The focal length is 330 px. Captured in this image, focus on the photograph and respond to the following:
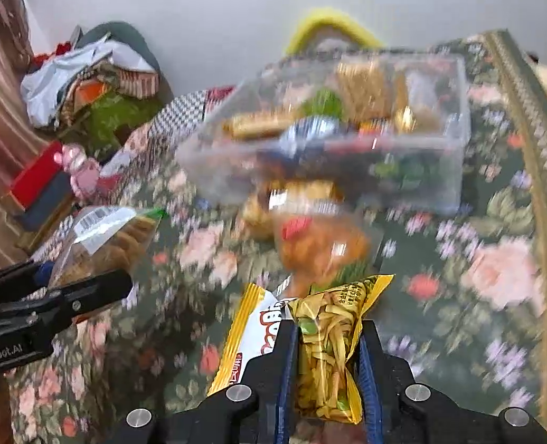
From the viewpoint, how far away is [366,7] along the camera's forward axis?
1134mm

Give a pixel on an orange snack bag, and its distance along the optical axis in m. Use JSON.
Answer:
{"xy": [322, 240], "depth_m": 0.186}

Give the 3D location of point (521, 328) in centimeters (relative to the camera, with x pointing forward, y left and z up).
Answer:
(13.7, -13.8, -5.8)

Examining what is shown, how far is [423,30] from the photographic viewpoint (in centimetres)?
113.3

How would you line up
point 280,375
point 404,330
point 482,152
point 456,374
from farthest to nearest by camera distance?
point 482,152 > point 404,330 > point 456,374 > point 280,375

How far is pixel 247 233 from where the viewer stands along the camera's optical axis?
29.0cm

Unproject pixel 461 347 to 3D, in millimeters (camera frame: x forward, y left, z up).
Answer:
(148, -102, -68)

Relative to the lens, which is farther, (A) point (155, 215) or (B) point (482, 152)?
(B) point (482, 152)

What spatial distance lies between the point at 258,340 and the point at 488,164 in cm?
24.5

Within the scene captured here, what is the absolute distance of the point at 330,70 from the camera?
37.7cm

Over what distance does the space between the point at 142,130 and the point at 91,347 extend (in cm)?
100.3

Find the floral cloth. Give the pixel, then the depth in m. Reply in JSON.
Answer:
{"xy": [491, 272], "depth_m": 0.169}

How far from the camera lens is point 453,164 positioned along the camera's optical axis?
0.619ft

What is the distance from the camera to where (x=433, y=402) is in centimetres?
6.3

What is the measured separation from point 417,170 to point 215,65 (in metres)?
1.566

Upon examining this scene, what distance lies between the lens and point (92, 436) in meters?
0.191

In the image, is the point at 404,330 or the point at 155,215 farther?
the point at 155,215

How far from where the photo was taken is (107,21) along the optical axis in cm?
139.3

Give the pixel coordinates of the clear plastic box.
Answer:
[332,135]

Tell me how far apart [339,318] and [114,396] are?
20.6cm
